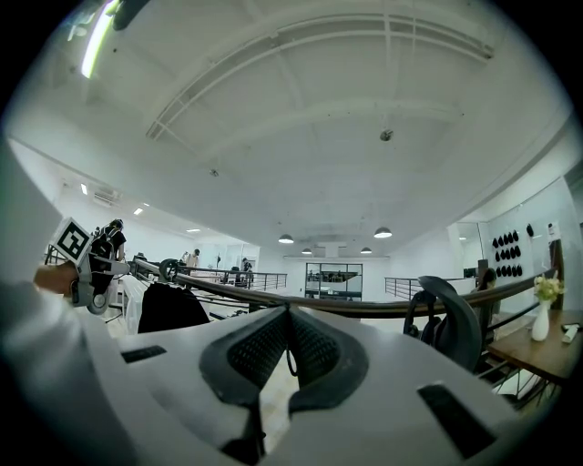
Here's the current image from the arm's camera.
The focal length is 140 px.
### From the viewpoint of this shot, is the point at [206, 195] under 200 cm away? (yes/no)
no

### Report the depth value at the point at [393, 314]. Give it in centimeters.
The estimated depth of the point at [393, 314] from the camera is 49.6 cm.

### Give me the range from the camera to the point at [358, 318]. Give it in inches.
The point at [358, 318] appears at a camera distance of 21.8 in.

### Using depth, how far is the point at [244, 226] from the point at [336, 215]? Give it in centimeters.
The distance of the point at [244, 226] from the point at [336, 215] is about 309.6 cm.

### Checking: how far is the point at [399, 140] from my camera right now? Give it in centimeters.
Along the camera's viewing axis, the point at [399, 140] is 179.0 cm out.

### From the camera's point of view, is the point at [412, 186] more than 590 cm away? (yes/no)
no

